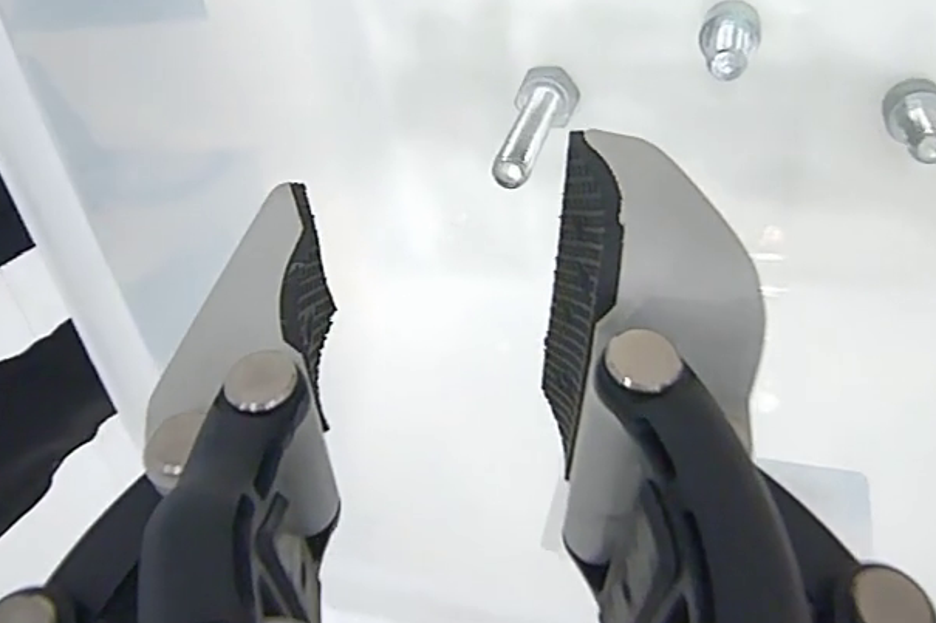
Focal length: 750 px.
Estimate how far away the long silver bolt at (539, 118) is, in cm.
17.6
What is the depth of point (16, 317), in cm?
144.9
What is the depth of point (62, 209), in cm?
10.9
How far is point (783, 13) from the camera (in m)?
0.15
